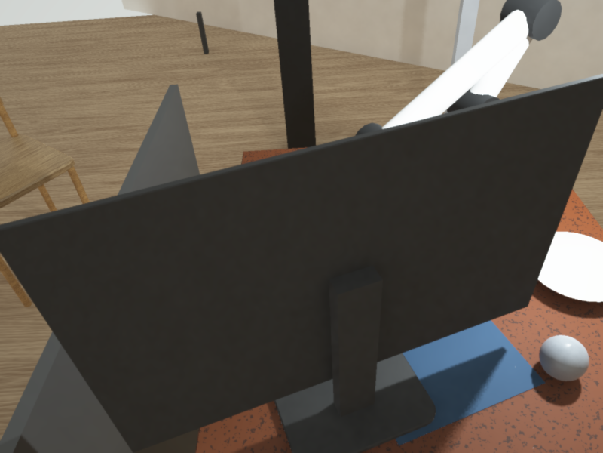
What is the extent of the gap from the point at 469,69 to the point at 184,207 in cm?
69.9

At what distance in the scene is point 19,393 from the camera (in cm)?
157.8

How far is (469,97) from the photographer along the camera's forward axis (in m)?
0.98

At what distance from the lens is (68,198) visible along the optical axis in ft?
7.92

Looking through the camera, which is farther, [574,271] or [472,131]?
[574,271]

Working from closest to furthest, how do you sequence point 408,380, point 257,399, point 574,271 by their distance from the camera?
point 257,399, point 408,380, point 574,271

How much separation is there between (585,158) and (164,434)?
2.47 m

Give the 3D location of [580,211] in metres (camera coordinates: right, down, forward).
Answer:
(0.601, -0.032, 1.018)

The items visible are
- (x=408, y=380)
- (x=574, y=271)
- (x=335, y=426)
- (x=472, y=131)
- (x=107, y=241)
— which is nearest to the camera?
(x=107, y=241)

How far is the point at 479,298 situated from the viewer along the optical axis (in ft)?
2.23

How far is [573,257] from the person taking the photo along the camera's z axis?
0.91 m

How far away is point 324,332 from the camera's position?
59.8cm

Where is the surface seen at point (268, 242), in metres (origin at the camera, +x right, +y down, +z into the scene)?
(-0.033, 0.016, 0.472)

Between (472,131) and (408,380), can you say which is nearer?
(472,131)

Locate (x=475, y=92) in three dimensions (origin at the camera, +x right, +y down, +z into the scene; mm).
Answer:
(358, -276, 975)

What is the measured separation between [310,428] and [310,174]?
16.49 inches

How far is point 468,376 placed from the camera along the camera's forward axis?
74.1cm

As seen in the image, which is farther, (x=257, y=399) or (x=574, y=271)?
(x=574, y=271)

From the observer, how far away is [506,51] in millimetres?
910

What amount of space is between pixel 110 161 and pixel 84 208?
8.118 feet

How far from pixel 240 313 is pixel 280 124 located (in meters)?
2.44

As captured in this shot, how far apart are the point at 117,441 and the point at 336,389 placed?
1.179 feet

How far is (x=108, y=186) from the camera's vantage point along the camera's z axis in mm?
2477
